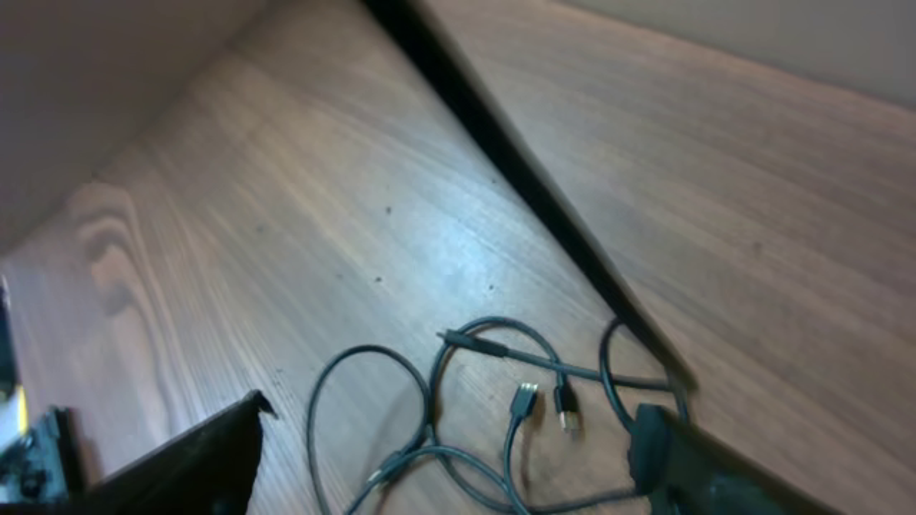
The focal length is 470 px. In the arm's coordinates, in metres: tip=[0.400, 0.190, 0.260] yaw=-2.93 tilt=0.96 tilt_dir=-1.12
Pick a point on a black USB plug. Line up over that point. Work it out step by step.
Black USB plug: at (564, 395)
Going straight down, the gripper lands at: (576, 480)
Error right in the picture: about -0.003 m
Error up in the picture: about 0.058 m
Picture right, in the arm's axes = (cos(yaw), sin(yaw)) = (cos(-2.93), sin(-2.93)) = (-0.978, -0.210)
Picture up, in the arm's axes = (-sin(yaw), cos(yaw)) = (0.210, -0.978)
Move = error right * picture right + error up * picture up = -0.003 * (-0.978, -0.210) + 0.058 * (0.210, -0.978) = (0.015, -0.056) m
New position = tip + move = (0.400, 0.190) + (0.015, -0.056) = (0.415, 0.134) m
Distance to move = sqrt(0.015^2 + (-0.056)^2) = 0.058 m
Lined up before moving (within 0.02 m)? 0.058 >= 0.02, so no
